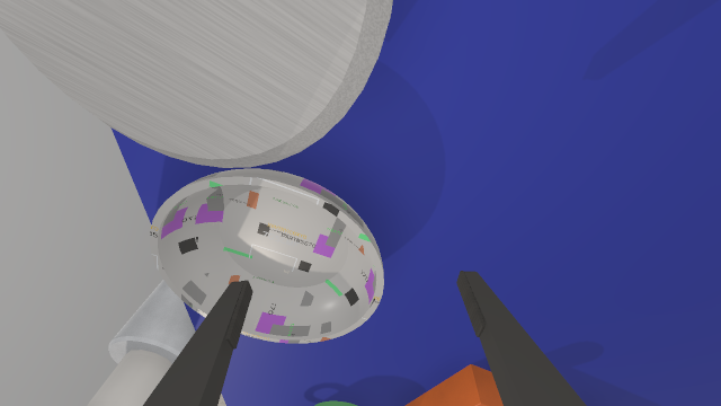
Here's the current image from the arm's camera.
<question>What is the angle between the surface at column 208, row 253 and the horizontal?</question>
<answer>41°</answer>
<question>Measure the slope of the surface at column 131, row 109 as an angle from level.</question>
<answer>0°</answer>
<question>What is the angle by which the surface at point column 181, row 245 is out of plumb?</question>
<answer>28°</answer>
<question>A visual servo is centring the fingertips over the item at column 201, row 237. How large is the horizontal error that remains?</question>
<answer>69 millimeters</answer>
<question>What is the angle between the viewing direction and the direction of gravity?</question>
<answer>33°</answer>
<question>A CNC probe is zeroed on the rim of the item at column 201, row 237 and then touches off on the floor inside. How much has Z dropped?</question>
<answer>34 millimeters</answer>
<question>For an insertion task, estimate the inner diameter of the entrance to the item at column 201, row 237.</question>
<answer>142 millimeters</answer>
